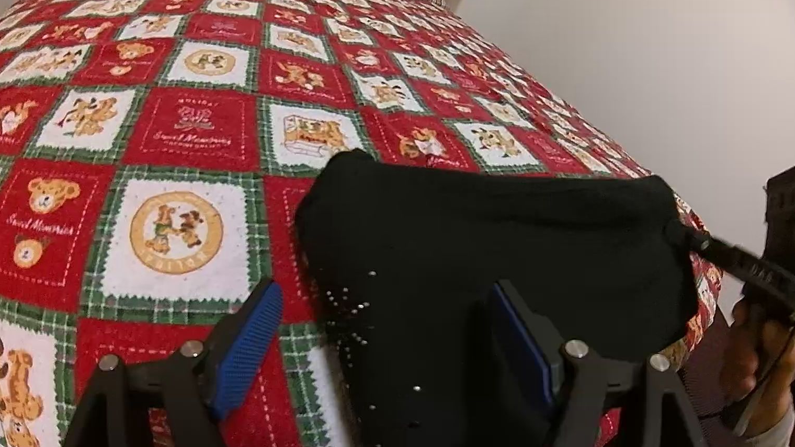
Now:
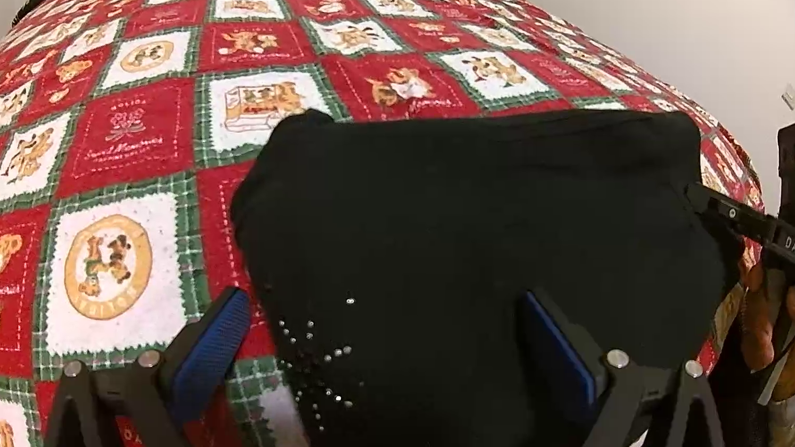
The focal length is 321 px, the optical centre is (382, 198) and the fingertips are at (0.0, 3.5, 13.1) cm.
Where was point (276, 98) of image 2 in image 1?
[325, 133]
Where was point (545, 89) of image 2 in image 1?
[535, 162]
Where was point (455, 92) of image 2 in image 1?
[463, 156]
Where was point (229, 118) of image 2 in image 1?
[288, 140]
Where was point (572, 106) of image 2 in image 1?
[557, 178]
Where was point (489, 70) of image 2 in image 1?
[492, 141]
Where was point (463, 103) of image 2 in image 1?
[469, 165]
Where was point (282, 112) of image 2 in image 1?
[329, 146]
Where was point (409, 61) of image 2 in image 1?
[429, 123]
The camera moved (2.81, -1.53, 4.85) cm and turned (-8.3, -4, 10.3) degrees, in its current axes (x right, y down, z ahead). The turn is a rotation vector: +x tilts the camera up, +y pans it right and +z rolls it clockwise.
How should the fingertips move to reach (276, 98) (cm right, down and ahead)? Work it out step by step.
In image 1: (325, 133)
Lens distortion: too large to triangulate
Depth ≈ 19.1 cm
Right of the camera ≈ -6.7 cm
Down from the camera ≈ -6.4 cm
From the fingertips = (right, down, depth) − fingertips = (-6.7, -6.4, 19.1) − (0.0, 3.5, 13.1) = (-6.7, -9.9, 6.0) cm
Would the fingertips close on that exact spot? no
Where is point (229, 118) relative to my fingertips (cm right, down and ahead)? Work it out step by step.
In image 1: (288, 140)
Lens distortion: too large to triangulate
Depth ≈ 16.9 cm
Right of the camera ≈ -8.9 cm
Down from the camera ≈ -4.7 cm
From the fingertips = (right, down, depth) − fingertips = (-8.9, -4.7, 16.9) − (0.0, 3.5, 13.1) = (-8.9, -8.2, 3.8) cm
Would the fingertips close on that exact spot? no
